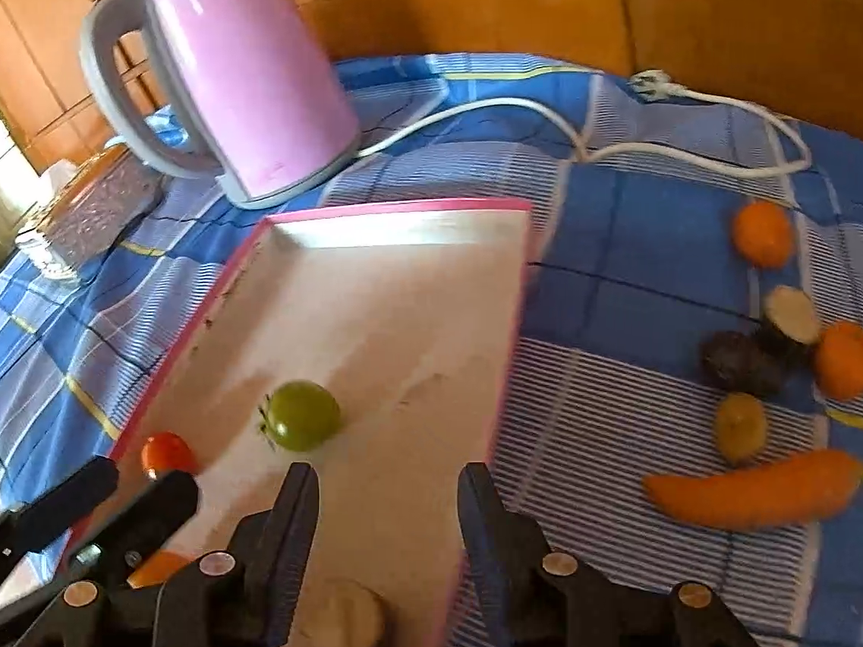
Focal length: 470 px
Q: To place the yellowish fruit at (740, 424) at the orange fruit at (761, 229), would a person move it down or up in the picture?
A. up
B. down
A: A
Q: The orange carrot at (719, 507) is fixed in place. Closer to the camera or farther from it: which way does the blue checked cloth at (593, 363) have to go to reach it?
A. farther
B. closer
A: B
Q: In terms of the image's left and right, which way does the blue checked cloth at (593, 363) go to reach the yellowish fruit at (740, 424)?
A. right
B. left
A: A
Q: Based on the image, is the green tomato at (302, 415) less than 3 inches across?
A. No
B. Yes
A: B
